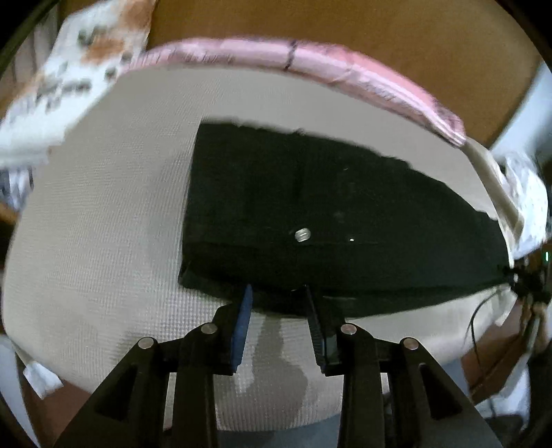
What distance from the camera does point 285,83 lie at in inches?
13.98

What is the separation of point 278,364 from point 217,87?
41.1 cm

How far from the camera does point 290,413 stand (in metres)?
0.133

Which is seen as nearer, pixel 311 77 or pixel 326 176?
pixel 326 176

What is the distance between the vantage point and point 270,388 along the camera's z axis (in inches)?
5.52

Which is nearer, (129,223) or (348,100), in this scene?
(129,223)

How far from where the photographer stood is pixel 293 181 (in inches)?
6.79

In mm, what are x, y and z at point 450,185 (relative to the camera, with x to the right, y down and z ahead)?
(405, -113, 365)

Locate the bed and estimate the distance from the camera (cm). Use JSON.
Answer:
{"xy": [104, 241], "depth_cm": 15.6}

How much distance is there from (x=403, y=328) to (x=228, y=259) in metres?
0.194

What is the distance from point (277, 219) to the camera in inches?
6.03

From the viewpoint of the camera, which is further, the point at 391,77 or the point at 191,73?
the point at 391,77

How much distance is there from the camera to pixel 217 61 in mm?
342

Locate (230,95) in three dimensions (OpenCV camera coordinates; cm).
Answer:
(-7.7, -23.2, 29.6)

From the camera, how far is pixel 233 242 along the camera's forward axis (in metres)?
0.138

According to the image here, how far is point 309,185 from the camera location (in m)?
0.173

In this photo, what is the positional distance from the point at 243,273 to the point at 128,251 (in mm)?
118

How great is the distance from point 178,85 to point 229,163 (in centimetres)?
28.2
